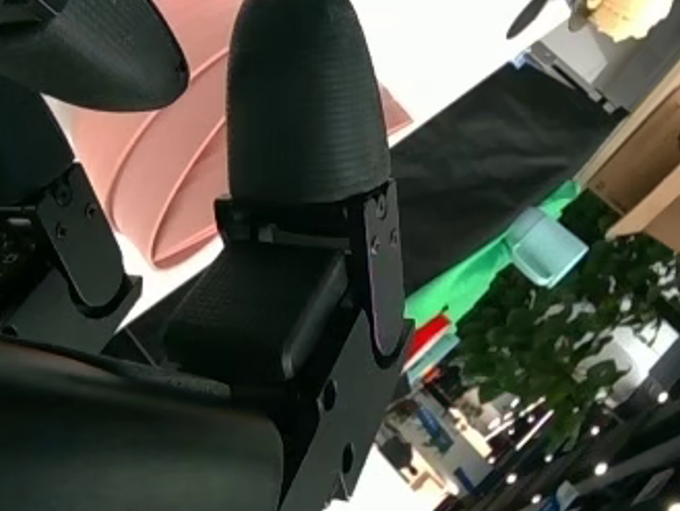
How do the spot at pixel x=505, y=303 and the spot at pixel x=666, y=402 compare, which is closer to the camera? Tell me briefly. Going with the spot at pixel x=505, y=303.
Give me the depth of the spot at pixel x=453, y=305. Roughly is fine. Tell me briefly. Somewhere near 115 centimeters.
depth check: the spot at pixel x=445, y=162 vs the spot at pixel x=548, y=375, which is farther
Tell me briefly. That would be the spot at pixel x=548, y=375.
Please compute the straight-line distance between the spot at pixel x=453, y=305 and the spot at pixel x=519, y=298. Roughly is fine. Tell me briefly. Close to 264 centimeters.
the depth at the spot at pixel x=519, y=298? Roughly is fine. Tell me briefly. Its depth is about 370 centimeters.
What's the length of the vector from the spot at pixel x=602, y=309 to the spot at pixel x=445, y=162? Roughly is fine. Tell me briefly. It's about 305 centimeters.
